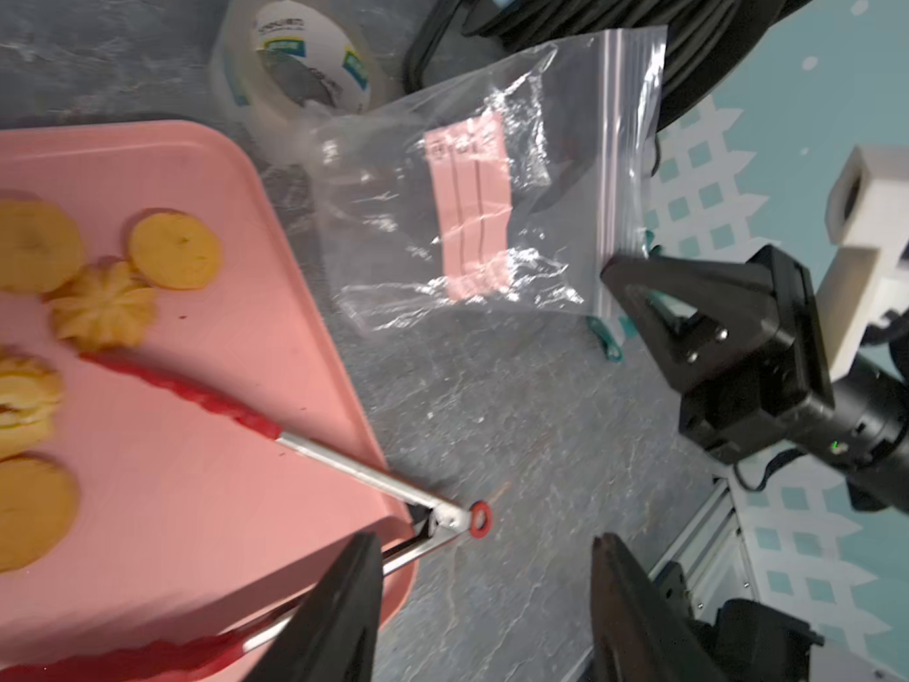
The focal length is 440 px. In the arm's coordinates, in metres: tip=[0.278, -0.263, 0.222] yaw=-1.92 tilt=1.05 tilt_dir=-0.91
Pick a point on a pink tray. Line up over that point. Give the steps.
Pink tray: pixel (215, 522)
Spot straight below the gripper: (221, 515)
Error right in the picture ~ -0.002 m
Error up in the picture ~ -0.003 m
Picture right, in the arm's axes = (cos(yaw), sin(yaw)) = (cos(-1.92), sin(-1.92)) = (-0.342, -0.940)
Picture up, in the arm's axes = (-sin(yaw), cos(yaw)) = (0.940, -0.342)
Move = error right * picture right + error up * picture up = -0.002 * (-0.342, -0.940) + (-0.003) * (0.940, -0.342) = (-0.002, 0.003) m
New position = tip + move = (0.278, -0.263) + (-0.002, 0.003) = (0.276, -0.260) m
Distance to move = sqrt((-0.002)**2 + 0.003**2) = 0.004 m
Lined up before moving (within 0.02 m)? 0.004 < 0.02, so yes
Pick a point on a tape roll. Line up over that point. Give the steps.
Tape roll: pixel (290, 53)
Spot straight below the gripper: (221, 515)
Error right in the picture ~ -0.011 m (measured parallel to the ground, though from here the point appears right of the landing spot)
Error up in the picture ~ 0.290 m
Picture right, in the arm's axes = (cos(yaw), sin(yaw)) = (cos(-1.92), sin(-1.92)) = (-0.342, -0.940)
Picture up, in the arm's axes = (-sin(yaw), cos(yaw)) = (0.940, -0.342)
Move = error right * picture right + error up * picture up = -0.011 * (-0.342, -0.940) + 0.290 * (0.940, -0.342) = (0.276, -0.089) m
New position = tip + move = (0.278, -0.263) + (0.276, -0.089) = (0.554, -0.352) m
Distance to move = sqrt(0.276**2 + (-0.089)**2) = 0.290 m
Lined up before moving (within 0.02 m)? 0.290 >= 0.02, so no
